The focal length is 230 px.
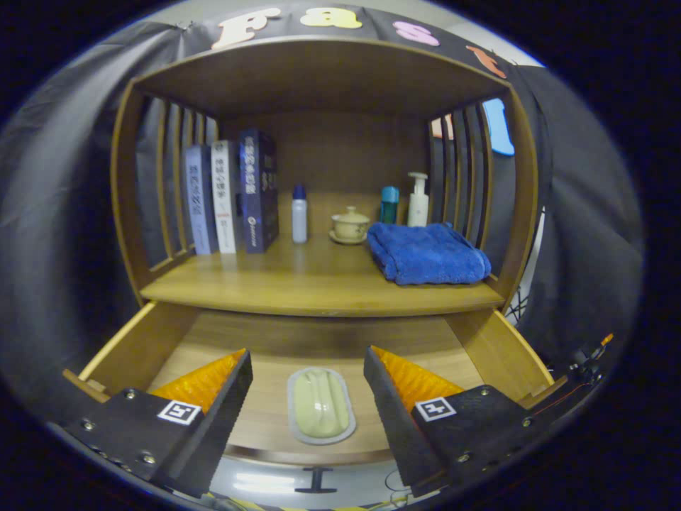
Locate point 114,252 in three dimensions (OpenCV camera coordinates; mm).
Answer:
(-648, -22, 433)

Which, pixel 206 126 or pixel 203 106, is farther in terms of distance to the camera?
pixel 206 126

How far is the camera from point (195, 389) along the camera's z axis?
7.5 centimetres

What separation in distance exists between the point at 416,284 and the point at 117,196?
1.412 ft

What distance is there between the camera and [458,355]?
32.0cm

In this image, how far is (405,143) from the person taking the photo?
19.69 inches

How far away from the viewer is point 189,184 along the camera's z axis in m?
0.345

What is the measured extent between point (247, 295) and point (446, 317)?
369 mm

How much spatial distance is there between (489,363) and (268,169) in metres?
0.559

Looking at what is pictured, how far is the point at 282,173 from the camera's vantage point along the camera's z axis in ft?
1.679

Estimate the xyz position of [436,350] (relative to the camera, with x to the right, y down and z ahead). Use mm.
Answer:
(167, 177, 336)

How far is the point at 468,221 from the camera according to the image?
0.383 metres

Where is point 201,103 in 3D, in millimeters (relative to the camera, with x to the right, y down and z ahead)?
(-261, -361, 304)

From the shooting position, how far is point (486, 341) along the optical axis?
0.932 feet

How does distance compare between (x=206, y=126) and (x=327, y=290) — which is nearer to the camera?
(x=327, y=290)

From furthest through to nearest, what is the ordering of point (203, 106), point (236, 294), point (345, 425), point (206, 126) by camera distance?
point (206, 126)
point (203, 106)
point (236, 294)
point (345, 425)

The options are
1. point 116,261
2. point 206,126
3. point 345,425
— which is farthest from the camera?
point 116,261

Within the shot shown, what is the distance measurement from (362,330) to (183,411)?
0.357 metres

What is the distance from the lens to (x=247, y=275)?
32.4 centimetres

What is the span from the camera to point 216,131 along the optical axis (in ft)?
1.432

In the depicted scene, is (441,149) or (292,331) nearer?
(292,331)

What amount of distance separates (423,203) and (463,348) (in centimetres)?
34.3

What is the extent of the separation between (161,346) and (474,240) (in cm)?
55.6
